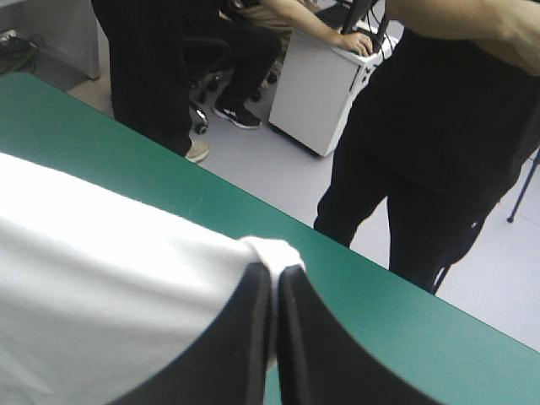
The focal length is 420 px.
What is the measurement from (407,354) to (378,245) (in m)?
1.131

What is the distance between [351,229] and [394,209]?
0.779 ft

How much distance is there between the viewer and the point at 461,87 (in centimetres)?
81.0

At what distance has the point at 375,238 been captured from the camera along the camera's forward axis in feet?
5.844

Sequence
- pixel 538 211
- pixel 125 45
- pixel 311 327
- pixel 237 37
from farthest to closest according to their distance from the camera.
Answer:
pixel 538 211
pixel 237 37
pixel 125 45
pixel 311 327

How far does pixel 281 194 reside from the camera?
6.135 feet

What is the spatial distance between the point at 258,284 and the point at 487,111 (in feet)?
2.752

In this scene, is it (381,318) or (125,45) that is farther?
(125,45)

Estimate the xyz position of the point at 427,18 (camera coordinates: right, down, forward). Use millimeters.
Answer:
(273, -284, 726)

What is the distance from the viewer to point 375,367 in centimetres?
7.1

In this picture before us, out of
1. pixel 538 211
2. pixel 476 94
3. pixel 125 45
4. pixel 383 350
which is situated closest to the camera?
pixel 383 350

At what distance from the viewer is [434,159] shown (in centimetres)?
89.4

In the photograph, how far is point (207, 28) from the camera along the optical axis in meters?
1.717

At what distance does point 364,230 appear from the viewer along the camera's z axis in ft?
5.905

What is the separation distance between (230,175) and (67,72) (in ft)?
3.517

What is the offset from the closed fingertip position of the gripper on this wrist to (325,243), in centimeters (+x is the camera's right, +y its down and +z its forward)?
(10.3, 8.1, 65.8)

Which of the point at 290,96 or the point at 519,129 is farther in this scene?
the point at 290,96

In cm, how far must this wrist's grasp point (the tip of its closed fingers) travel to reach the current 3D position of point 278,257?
1.3

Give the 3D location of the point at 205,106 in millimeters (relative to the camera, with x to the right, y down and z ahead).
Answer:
(-340, -406, 2217)

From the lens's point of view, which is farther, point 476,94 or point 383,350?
point 476,94

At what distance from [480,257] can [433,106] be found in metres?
1.274

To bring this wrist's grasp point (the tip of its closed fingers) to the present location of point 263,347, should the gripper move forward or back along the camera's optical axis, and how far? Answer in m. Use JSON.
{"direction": "back", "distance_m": 0.041}

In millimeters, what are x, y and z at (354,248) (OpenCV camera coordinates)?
(350, 268, 1712)

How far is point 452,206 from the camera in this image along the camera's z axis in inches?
37.22

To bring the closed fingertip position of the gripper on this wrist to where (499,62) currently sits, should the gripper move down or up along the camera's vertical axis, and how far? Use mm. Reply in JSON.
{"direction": "up", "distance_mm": 248}

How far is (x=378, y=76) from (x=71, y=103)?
686 millimetres

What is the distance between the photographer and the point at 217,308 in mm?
132
